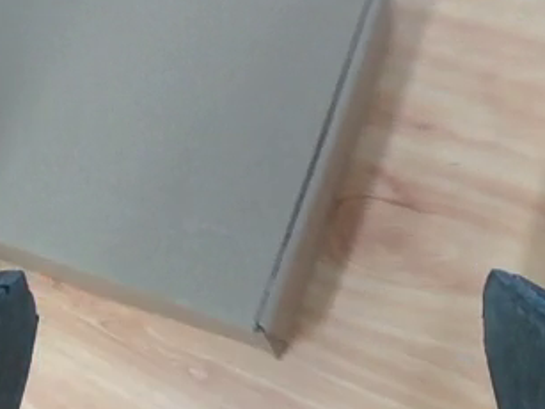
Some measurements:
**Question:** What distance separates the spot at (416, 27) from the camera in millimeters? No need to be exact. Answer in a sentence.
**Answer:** The depth of the spot at (416, 27) is 428 millimetres.

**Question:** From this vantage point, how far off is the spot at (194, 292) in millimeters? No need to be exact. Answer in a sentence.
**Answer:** Seen from the camera, the spot at (194, 292) lies at a depth of 351 millimetres.

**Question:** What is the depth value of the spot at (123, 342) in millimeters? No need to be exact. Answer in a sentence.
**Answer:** The distance between the lens and the spot at (123, 342) is 408 millimetres.

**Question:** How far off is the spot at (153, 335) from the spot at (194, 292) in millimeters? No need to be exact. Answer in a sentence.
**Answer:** The distance from the spot at (194, 292) to the spot at (153, 335) is 68 millimetres.

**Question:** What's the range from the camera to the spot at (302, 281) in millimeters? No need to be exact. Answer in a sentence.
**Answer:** The distance from the camera to the spot at (302, 281) is 381 millimetres.

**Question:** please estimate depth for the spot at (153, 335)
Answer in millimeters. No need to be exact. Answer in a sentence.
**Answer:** The scene depth at the spot at (153, 335) is 406 millimetres.

